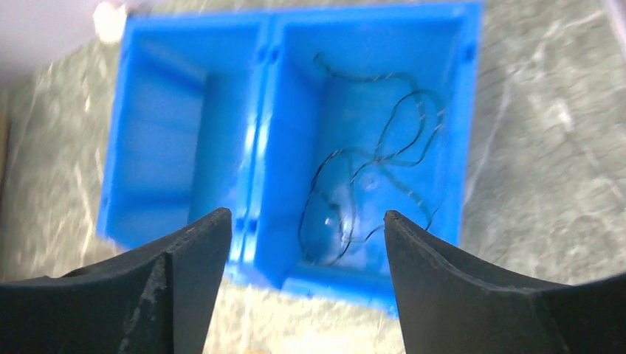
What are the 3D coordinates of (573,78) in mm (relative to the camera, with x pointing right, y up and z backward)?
(233, 89, -290)

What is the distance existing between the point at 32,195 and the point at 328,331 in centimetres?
47.7

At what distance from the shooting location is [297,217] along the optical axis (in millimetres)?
320

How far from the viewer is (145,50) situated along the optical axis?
30.7 cm

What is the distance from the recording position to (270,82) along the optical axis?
0.250 m

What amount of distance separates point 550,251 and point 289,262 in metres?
0.239

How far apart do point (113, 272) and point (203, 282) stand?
0.146ft

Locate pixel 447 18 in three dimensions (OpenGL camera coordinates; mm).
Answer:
(88, 107, -216)

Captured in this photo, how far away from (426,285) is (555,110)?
29.0cm

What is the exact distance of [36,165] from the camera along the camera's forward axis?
1.557ft

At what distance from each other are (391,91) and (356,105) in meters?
0.038

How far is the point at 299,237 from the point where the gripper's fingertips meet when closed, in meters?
0.186

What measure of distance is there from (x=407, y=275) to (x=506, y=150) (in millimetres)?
249

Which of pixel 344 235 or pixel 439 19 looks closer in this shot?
pixel 439 19

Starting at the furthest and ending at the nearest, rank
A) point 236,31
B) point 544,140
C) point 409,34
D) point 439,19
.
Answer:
point 544,140
point 236,31
point 409,34
point 439,19

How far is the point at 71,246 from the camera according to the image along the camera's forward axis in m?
0.446

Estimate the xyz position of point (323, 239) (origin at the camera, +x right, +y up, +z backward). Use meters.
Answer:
(0.005, -0.068, -0.343)

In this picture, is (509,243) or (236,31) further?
(509,243)

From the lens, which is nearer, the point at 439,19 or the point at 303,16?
the point at 439,19

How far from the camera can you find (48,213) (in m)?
0.462

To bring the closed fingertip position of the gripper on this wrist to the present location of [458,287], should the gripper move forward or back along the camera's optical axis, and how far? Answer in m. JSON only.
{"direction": "back", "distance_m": 0.080}

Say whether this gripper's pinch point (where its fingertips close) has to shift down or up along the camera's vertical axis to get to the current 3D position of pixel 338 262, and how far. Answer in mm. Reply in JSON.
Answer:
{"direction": "down", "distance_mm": 73}

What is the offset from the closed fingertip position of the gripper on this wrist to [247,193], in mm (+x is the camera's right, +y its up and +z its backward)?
(-50, 5, -100)

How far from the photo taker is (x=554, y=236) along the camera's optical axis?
11.29 inches

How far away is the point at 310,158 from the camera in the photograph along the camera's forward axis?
34.1 cm

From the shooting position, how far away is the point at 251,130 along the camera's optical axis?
0.251 m

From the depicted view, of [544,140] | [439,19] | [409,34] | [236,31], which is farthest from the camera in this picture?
[544,140]
